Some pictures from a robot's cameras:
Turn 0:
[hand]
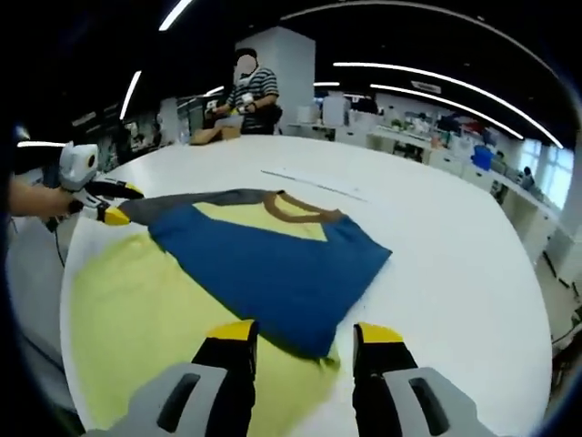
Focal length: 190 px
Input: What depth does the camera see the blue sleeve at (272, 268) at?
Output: Approximately 19.5 cm.
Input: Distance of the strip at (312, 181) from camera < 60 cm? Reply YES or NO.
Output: YES.
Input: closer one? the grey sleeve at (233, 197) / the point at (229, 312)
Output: The point at (229, 312) is nearer the lens.
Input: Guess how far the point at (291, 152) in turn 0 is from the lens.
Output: The camera is 66.2 cm from the point at (291, 152) in turn 0.
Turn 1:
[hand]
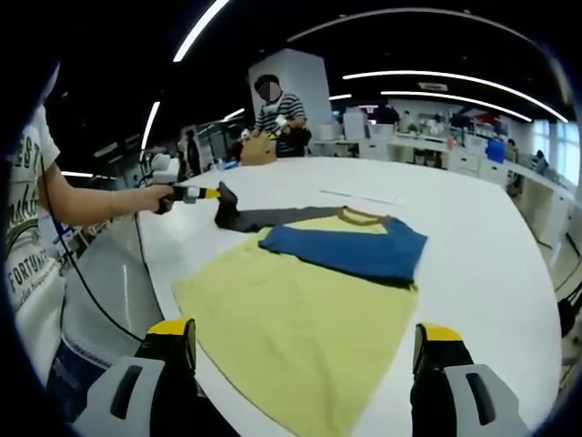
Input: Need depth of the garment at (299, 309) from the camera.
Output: Its depth is about 24.4 cm.
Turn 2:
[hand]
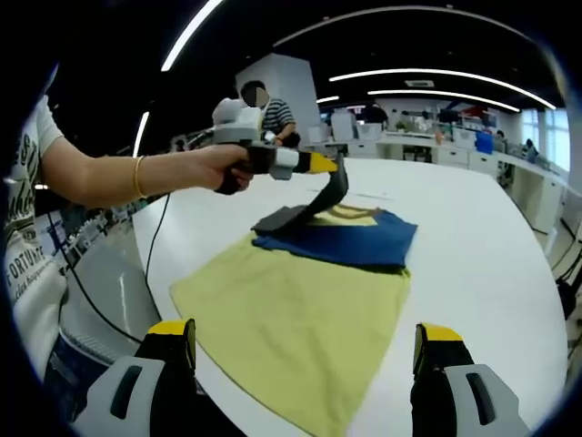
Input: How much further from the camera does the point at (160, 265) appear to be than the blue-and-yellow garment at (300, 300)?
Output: Something like 15.2 cm.
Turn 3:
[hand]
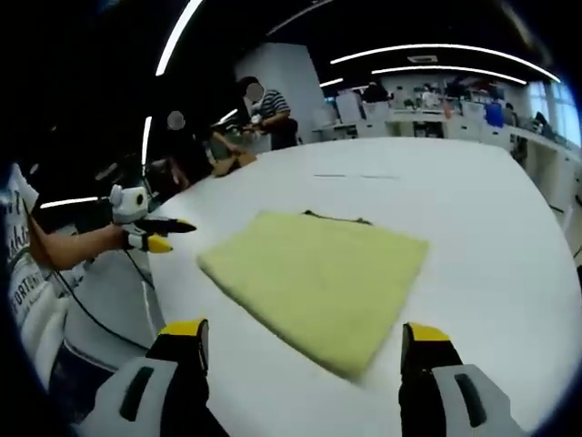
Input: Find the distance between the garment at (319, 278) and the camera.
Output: 24.4 cm, roughly.
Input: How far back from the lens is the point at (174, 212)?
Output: Looks like 89.7 cm.
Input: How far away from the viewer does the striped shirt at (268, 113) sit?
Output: It's roughly 139.0 cm from the lens.
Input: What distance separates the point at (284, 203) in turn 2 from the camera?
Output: I'd say 55.5 cm.
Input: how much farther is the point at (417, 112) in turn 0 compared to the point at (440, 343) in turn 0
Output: By about 356.3 cm.
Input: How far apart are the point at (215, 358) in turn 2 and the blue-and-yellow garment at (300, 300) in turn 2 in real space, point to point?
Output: Somewhere around 13.8 cm.
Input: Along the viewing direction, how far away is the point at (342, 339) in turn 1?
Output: It's 19.5 cm away.
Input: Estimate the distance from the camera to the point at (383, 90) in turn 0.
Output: 383.5 cm from the camera.
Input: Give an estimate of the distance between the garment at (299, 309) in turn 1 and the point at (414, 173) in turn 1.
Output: Roughly 76.4 cm in a straight line.
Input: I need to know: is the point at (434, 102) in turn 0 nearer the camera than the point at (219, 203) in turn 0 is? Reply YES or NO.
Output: NO.
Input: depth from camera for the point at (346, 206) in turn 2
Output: Close to 46.6 cm.
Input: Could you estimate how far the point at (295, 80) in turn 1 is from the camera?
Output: 247.6 cm, roughly.
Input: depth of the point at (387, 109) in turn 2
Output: About 421.6 cm from the camera.
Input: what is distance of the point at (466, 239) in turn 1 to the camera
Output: That's 28.5 cm.
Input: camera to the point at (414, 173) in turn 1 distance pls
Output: It's 70.3 cm away.
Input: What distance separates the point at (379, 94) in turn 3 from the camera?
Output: Around 289.1 cm.
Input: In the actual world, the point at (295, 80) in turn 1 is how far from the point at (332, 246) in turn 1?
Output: My estimate is 333.6 cm.
